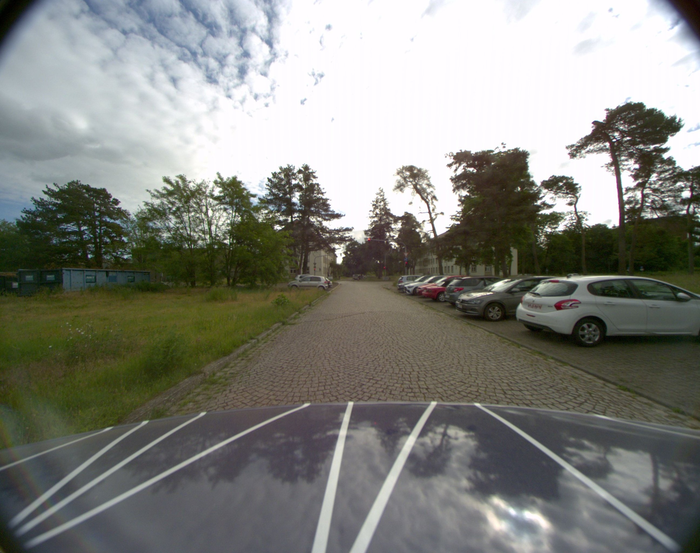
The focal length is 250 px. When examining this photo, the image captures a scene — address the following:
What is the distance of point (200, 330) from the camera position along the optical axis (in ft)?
23.1

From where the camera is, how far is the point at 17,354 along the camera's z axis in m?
4.76

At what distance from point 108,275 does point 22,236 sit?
52276 millimetres

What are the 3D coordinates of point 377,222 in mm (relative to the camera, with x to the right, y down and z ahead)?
(6871, -14907, 64843)

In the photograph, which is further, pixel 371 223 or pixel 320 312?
pixel 371 223

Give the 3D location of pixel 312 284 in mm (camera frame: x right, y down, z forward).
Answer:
(-3651, 445, 22746)

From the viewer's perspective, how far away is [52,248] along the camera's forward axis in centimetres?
3859

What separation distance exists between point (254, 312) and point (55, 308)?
977 centimetres

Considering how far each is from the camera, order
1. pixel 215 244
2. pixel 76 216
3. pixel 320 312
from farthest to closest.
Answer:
pixel 76 216 → pixel 215 244 → pixel 320 312

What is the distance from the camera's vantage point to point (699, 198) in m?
34.8

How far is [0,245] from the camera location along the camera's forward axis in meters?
44.3

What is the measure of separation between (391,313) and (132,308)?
12.4m

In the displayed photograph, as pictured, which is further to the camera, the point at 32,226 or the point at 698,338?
the point at 32,226

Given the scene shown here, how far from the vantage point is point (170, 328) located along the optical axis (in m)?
7.70

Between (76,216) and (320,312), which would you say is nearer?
(320,312)

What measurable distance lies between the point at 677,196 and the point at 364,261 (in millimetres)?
61546

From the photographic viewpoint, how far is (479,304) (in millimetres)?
8237

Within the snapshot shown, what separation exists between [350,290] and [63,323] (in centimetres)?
1927

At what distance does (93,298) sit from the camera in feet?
45.6

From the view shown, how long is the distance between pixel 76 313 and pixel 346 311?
445 inches

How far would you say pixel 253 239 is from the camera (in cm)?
2105

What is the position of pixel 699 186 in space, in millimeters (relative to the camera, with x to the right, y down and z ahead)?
(49883, -13228, 35207)

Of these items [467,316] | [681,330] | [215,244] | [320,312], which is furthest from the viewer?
[215,244]
